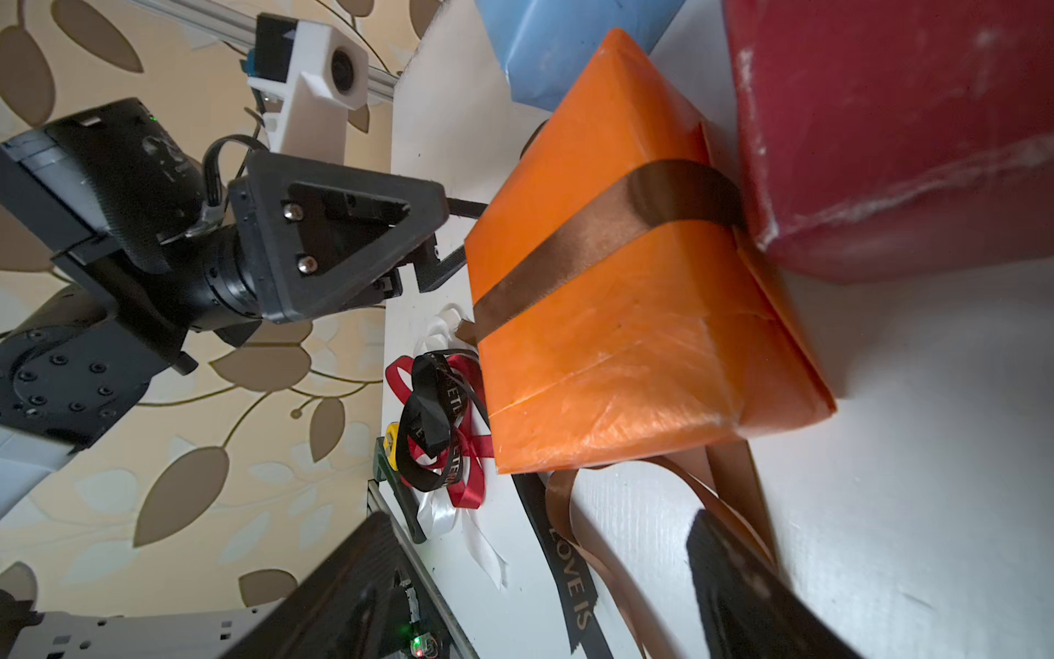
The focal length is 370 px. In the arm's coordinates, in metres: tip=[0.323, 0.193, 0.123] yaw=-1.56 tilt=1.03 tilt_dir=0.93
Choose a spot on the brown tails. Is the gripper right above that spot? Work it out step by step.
Brown tails: pixel (590, 555)
Going straight down, the gripper lands at: (745, 461)
Offset right in the picture ≈ -0.097 m
Offset up in the picture ≈ -0.074 m
Picture right, in the arm's axes = (cos(yaw), sin(yaw)) = (cos(-1.56), sin(-1.56)) = (0.011, -1.000)
Picture up, in the arm's axes = (-sin(yaw), cos(yaw)) = (1.000, 0.011)
Move = offset right · picture right + offset up · picture up = -0.097 · (0.011, -1.000) + (-0.074) · (1.000, 0.011) = (-0.075, 0.096) m
Target = tip + move = (0.323, 0.193) + (-0.075, 0.096) = (0.248, 0.289) m
Length of the move = √((-0.075)² + 0.096²) = 0.122 m
Lined up (within 0.02 m)? 0.122 ≥ 0.02, so no
